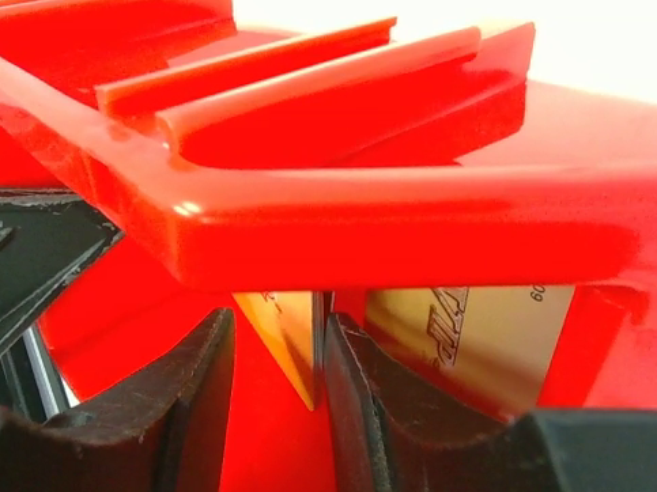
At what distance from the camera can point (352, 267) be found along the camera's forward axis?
0.07m

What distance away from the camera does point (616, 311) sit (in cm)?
8.8

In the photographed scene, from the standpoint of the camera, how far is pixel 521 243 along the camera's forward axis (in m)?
0.07

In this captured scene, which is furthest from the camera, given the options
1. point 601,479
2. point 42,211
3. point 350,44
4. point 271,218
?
point 42,211

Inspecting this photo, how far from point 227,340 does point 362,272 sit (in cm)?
6.6

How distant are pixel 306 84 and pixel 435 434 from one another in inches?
2.22

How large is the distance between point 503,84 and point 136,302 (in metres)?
0.14

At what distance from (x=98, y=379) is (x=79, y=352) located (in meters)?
0.01

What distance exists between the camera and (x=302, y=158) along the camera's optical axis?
92mm

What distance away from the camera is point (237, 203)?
2.51 inches

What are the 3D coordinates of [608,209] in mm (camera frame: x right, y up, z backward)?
(36, 5, -71)

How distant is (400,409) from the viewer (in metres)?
0.08

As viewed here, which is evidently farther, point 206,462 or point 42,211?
point 42,211

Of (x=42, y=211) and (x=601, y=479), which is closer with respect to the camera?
(x=601, y=479)

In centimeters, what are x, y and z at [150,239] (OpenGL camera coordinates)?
(-2.4, 0.1, -7.0)

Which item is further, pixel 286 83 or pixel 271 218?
pixel 286 83

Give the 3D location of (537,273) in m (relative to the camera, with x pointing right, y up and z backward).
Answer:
(0.028, -0.004, -0.075)

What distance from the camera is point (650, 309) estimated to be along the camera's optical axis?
3.32 inches

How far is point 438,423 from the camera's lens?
2.94 inches

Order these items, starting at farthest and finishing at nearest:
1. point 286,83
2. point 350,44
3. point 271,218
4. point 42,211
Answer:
point 42,211 > point 350,44 > point 286,83 > point 271,218

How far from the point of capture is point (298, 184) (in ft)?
0.22

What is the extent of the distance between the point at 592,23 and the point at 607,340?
11.0 centimetres

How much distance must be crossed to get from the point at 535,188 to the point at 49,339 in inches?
6.55
